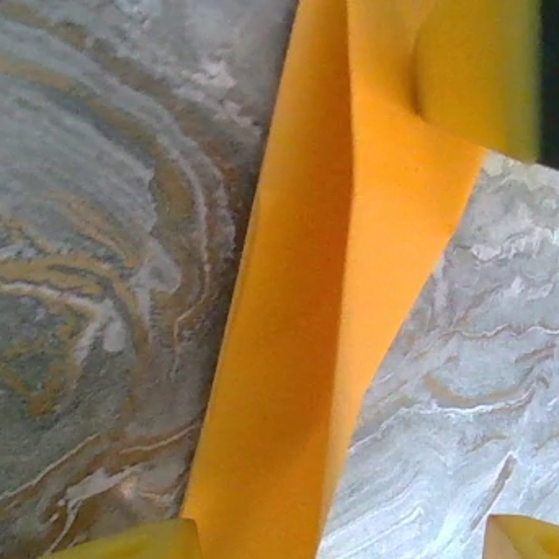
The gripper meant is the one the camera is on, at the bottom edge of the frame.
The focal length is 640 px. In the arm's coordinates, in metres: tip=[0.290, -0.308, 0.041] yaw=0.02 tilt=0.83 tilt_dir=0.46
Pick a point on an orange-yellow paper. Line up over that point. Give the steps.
Orange-yellow paper: at (363, 188)
Going straight down, the gripper lands at: (244, 505)
Offset right in the image ≈ 0.026 m
Offset up in the image ≈ 0.054 m
Image right, in the arm's axes = (cos(yaw), sin(yaw)) = (cos(0.02), sin(0.02)) = (1.000, 0.020)
Image up, in the arm's axes = (-sin(yaw), cos(yaw)) = (-0.020, 1.000)
Move = offset right × image right + offset up × image up = 0.026 × (1.000, 0.020) + 0.054 × (-0.020, 1.000) = (0.025, 0.055) m
Goal = tip + move = (0.290, -0.308) + (0.025, 0.055) = (0.315, -0.253) m
Length of the move = √(0.025² + 0.055²) = 0.060 m
Already lined up (within 0.02 m)? 0.060 ≥ 0.02, so no
